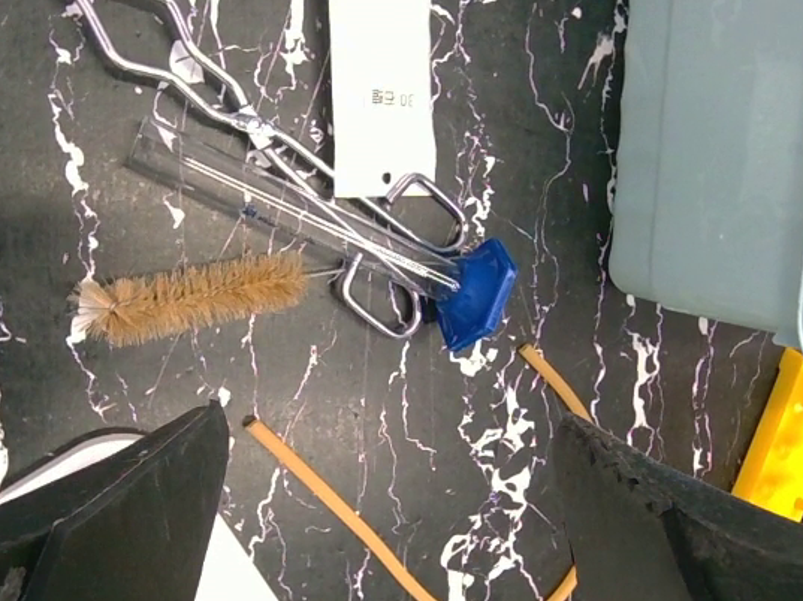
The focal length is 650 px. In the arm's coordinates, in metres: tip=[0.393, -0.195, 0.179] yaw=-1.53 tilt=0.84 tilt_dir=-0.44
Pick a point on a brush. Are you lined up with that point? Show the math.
Brush: at (135, 311)
Where the gripper would land if lowered vertically: (226, 330)
Offset right in the picture ~ -0.041 m
Offset up in the picture ~ 0.013 m
Picture right, in the arm's axes = (cos(yaw), sin(yaw)) = (cos(-1.53), sin(-1.53)) = (0.041, -0.999)
Picture up, in the arm's axes = (-sin(yaw), cos(yaw)) = (0.999, 0.041)
Move = offset right * picture right + offset up * picture up = -0.041 * (0.041, -0.999) + 0.013 * (0.999, 0.041) = (0.011, 0.041) m
Target = tip + move = (0.393, -0.195) + (0.011, 0.041) = (0.404, -0.154) m
Distance to move = sqrt(0.011**2 + 0.041**2) = 0.042 m
Lined up (within 0.02 m)? 0.042 >= 0.02, so no
